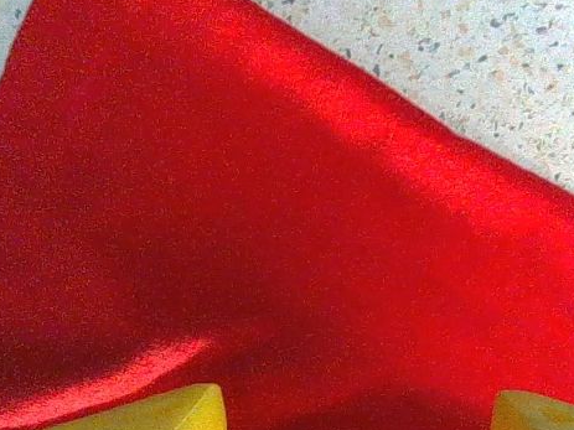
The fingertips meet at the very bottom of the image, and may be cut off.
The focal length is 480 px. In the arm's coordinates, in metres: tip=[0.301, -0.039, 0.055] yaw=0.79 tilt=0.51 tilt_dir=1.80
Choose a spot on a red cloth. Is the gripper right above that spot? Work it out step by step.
Red cloth: pixel (197, 201)
Where the gripper would land: (314, 353)
Error right in the image ≈ -0.031 m
Error up in the image ≈ 0.043 m
Image right, in the arm's axes = (cos(yaw), sin(yaw)) = (cos(0.79), sin(0.79)) = (0.704, 0.710)
Image up, in the arm's axes = (-sin(yaw), cos(yaw)) = (-0.710, 0.704)
Move = error right × image right + error up × image up = -0.031 × (0.704, 0.710) + 0.043 × (-0.710, 0.704) = (-0.052, 0.008) m
Target = tip + move = (0.301, -0.039) + (-0.052, 0.008) = (0.249, -0.031) m
Distance to move = √((-0.052)² + 0.008²) = 0.053 m
Lined up (within 0.02 m)? 0.053 ≥ 0.02, so no
